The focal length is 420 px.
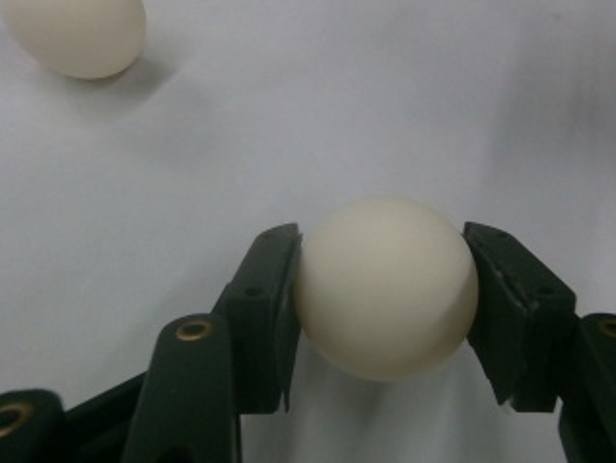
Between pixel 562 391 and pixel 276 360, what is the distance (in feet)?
0.15

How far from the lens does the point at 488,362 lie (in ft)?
0.24

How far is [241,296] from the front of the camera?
7.0 cm

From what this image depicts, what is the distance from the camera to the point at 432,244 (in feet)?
0.23

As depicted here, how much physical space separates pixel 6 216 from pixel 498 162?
0.16 m

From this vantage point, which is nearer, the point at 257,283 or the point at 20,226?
the point at 257,283

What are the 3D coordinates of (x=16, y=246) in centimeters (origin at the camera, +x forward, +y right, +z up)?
(11.7, -7.7, -0.4)

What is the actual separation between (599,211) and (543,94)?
65 mm

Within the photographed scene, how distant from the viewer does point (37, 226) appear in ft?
0.40

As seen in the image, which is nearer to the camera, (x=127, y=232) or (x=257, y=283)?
(x=257, y=283)

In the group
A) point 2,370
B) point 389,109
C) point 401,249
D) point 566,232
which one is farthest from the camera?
point 389,109

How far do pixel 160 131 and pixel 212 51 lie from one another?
4.7cm

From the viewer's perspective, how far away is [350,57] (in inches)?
7.10

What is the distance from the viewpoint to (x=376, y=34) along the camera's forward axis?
0.632 feet

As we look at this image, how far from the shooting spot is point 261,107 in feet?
0.51

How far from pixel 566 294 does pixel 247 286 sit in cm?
5.1

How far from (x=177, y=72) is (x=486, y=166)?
0.399 ft

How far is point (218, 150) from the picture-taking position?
143mm

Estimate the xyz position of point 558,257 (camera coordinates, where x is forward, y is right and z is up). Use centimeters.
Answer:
(13.8, 8.6, -0.9)

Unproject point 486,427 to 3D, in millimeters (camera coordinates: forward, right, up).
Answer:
(106, 46, -51)

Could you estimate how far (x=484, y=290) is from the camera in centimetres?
7.5

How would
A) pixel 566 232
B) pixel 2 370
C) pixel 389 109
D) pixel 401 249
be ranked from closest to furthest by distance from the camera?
pixel 401 249 → pixel 2 370 → pixel 566 232 → pixel 389 109
